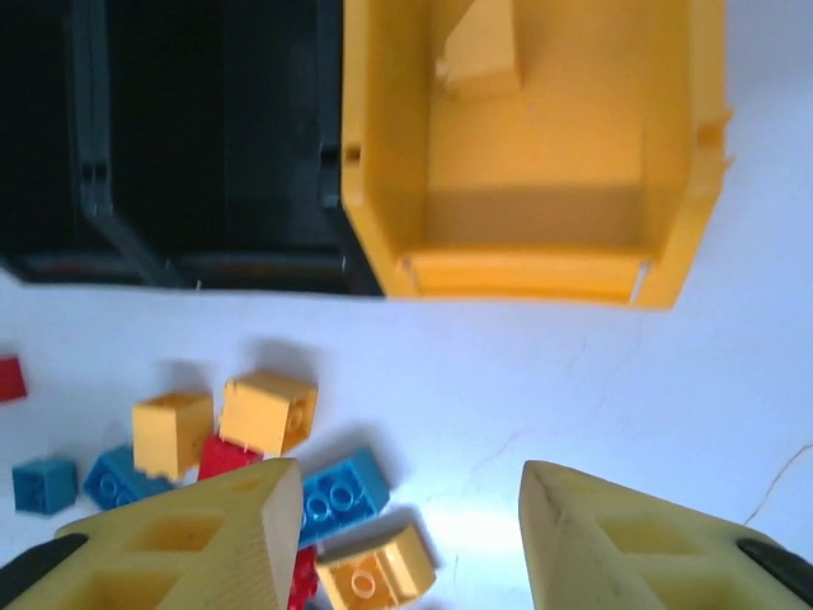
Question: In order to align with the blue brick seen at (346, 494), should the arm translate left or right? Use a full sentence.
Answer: To line up with the blue brick seen at (346, 494), the gripper must shift left.

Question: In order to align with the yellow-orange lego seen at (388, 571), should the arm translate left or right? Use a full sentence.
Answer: To line up with the yellow-orange lego seen at (388, 571), the gripper must shift left.

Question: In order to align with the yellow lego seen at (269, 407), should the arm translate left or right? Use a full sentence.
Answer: To line up with the yellow lego seen at (269, 407), the gripper must shift left.

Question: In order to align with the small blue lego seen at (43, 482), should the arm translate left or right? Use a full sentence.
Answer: To line up with the small blue lego seen at (43, 482), the gripper must shift left.

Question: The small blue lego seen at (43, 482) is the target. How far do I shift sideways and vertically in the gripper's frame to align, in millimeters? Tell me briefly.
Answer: You'd move 245 millimeters to the left and 183 millimeters down.

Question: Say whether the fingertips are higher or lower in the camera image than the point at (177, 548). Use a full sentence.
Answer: The fingertips are higher in the camera image.

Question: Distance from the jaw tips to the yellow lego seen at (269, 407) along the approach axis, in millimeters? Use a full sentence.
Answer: Looking down the gripper's axis, the fingertips are behind the yellow lego seen at (269, 407) by 136 millimeters.

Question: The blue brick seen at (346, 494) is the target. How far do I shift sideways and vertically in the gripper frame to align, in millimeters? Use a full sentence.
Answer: Move the gripper 33 millimeters to the left and 134 millimeters down.

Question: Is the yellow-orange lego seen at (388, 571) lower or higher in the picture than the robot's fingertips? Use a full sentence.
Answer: The yellow-orange lego seen at (388, 571) is lower in the picture.

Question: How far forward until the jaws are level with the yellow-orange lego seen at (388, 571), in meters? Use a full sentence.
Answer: Looking down the gripper's axis, the fingertips are behind the yellow-orange lego seen at (388, 571) by 0.097 meters.

